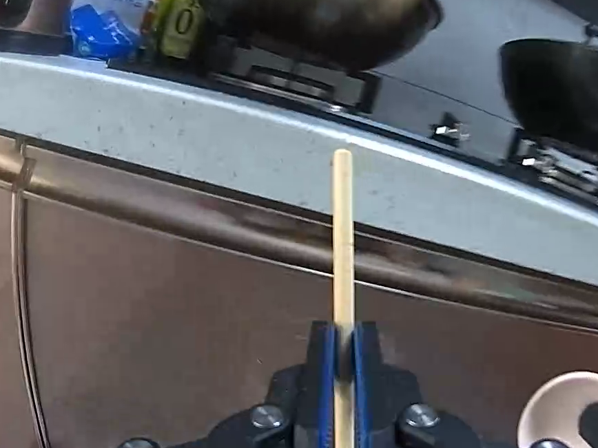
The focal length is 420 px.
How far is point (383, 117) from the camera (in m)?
0.802
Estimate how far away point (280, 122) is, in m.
0.213
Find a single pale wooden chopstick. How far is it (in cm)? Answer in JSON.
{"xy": [342, 240], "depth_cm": 13.1}
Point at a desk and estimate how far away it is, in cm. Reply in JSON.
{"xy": [144, 115], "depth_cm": 20.4}
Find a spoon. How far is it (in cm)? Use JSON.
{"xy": [554, 408], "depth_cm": 14.6}
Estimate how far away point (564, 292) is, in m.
0.268
